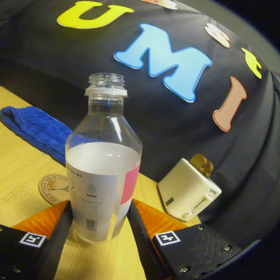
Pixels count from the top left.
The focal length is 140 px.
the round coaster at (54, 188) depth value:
19.7 centimeters
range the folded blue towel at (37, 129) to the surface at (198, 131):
59.4 centimeters
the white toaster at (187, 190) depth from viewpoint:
35.3 centimeters
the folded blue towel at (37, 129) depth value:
30.3 centimeters
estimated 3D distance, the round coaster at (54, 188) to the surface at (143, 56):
58.8 centimeters
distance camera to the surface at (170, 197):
39.3 centimeters
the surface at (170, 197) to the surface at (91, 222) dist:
34.8 centimeters
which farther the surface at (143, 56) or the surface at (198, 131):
the surface at (198, 131)
